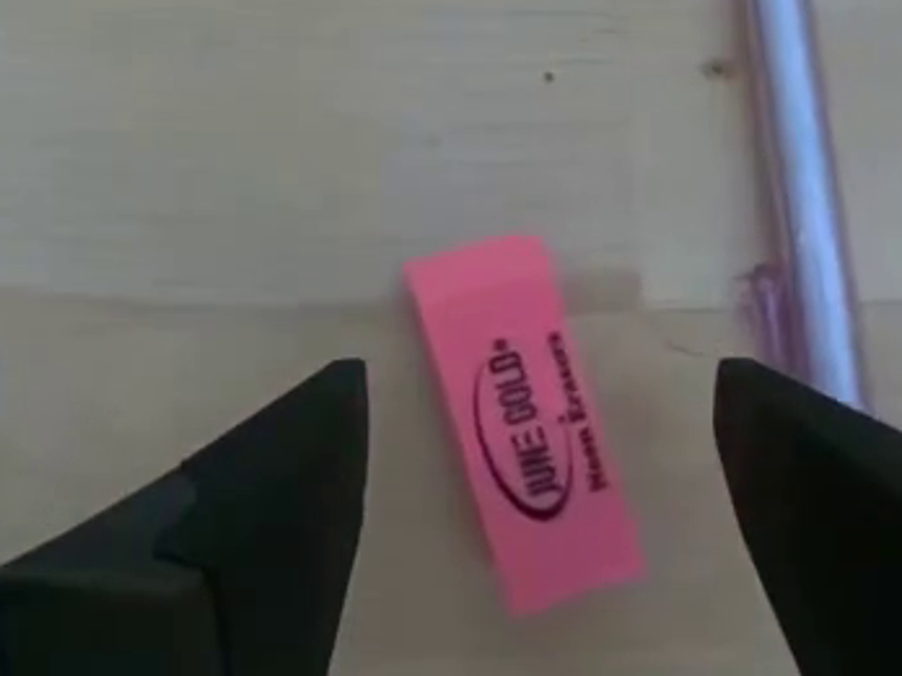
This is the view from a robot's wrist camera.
Quick check: if the gripper pushes 3 inches straight ahead, do the fingertips stop short of the purple pen at [789, 120]? (Y/N)
Answer:
N
Judging by the photo, are the gripper fingertips left of the purple pen at [789, 120] or right of it?
Answer:
Left
vertically in the picture, does the pink eraser at [543, 464] go down or up to reach the purple pen at [789, 120]?
Answer:
Up
